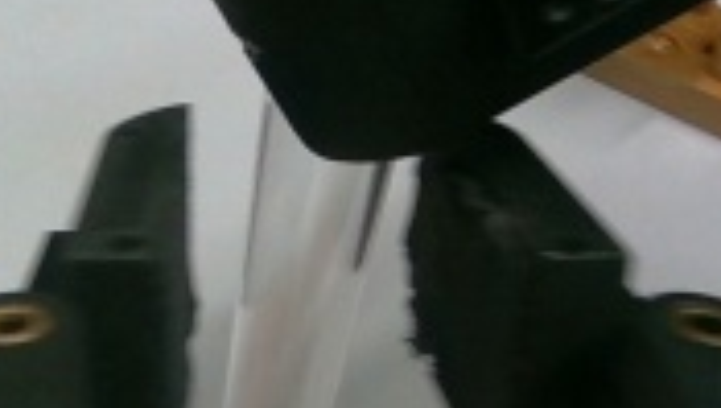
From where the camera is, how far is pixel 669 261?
29.2 cm

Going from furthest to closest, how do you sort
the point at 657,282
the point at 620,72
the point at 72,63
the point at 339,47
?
the point at 620,72, the point at 72,63, the point at 657,282, the point at 339,47

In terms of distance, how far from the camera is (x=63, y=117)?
310mm

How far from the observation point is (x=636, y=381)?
0.07 m

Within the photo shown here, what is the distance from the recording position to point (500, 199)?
0.08 m

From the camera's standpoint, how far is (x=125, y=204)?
0.08 meters

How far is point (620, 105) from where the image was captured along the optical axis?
354 mm

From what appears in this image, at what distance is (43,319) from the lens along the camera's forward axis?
2.73 inches

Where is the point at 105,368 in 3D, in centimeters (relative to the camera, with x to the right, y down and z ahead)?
(-2.3, 1.5, 7.8)

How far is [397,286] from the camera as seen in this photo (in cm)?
26.9

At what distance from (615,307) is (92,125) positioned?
262mm

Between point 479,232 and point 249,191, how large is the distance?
0.710 ft

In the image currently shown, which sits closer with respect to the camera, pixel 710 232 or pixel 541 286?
pixel 541 286

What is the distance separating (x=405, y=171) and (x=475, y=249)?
0.740ft

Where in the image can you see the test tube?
(298, 294)

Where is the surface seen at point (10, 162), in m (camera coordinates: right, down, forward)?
(-0.118, -0.014, 0.288)

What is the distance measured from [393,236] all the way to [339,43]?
213 millimetres

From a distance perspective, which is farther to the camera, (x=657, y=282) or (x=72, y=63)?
(x=72, y=63)
